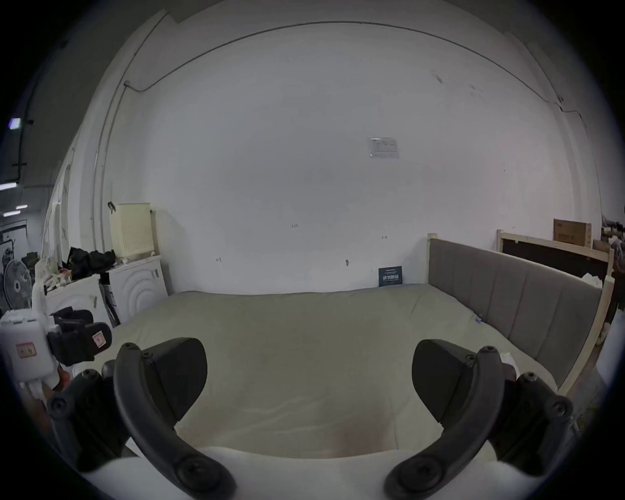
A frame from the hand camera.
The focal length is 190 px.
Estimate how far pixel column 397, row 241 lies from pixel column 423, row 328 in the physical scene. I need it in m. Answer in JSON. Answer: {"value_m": 0.71}
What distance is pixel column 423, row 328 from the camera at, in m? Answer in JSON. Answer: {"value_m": 0.63}
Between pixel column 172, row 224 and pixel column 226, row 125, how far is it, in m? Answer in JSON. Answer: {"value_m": 0.98}
